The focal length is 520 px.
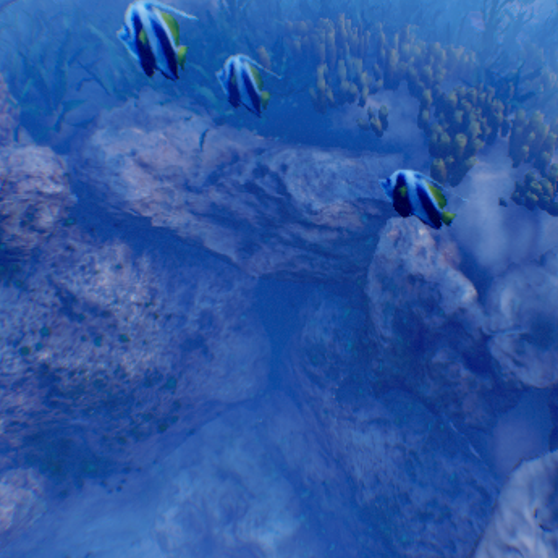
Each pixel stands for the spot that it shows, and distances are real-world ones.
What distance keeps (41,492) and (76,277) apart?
11.0ft

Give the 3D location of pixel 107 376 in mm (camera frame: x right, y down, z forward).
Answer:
(-2425, 1345, 8338)

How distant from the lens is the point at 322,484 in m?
9.33

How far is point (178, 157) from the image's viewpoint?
309 inches

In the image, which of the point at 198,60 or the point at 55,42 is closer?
the point at 198,60

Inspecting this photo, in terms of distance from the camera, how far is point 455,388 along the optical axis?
6.79 meters

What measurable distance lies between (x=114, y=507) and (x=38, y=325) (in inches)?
189

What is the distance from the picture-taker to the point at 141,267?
833 centimetres

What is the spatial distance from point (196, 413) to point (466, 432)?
4800 mm

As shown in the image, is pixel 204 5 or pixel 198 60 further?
pixel 204 5

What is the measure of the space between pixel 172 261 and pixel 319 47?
14.2 feet

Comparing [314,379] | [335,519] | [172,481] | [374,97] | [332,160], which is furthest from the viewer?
[172,481]

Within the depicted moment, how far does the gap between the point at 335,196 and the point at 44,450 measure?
19.9 ft

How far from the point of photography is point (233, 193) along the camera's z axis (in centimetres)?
767

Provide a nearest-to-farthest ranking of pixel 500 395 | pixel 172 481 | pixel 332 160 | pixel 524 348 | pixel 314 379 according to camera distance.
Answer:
pixel 524 348 < pixel 500 395 < pixel 332 160 < pixel 314 379 < pixel 172 481

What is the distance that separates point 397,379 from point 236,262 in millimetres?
2859

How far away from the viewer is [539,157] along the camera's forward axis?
21.8 ft

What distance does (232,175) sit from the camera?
25.2 feet

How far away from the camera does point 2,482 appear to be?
8.41 m

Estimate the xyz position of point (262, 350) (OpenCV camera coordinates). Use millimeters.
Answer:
(-215, 1213, 9700)

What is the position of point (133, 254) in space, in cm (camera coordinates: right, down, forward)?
(-212, -43, 827)

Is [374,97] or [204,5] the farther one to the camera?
[204,5]

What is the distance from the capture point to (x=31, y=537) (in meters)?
10.4
